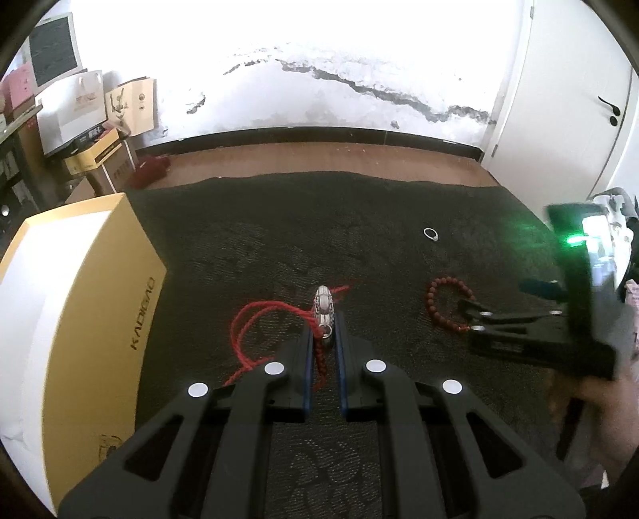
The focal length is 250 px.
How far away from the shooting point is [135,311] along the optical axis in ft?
0.554

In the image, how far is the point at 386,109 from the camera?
50.17 inches

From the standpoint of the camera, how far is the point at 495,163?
4.401ft

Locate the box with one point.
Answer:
(76,304)

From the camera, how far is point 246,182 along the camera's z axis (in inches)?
13.63

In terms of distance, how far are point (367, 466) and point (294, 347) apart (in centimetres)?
13.7

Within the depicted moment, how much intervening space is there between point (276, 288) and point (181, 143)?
154.2 cm

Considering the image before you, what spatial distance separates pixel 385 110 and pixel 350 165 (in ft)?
1.560

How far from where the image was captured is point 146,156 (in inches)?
49.24

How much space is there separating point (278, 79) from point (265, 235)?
4.173 feet

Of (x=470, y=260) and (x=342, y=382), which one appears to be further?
(x=470, y=260)

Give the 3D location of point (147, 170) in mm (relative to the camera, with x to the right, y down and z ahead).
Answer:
(-981, -503, 1070)

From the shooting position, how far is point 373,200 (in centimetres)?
33.1

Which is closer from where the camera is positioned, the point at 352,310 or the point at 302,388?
the point at 302,388

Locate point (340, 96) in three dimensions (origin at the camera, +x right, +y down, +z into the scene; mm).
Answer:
(116, -945, 1203)

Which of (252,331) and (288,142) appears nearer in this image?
(252,331)

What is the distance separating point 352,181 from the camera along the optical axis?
1.169 ft

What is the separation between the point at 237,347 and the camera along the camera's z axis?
188 millimetres
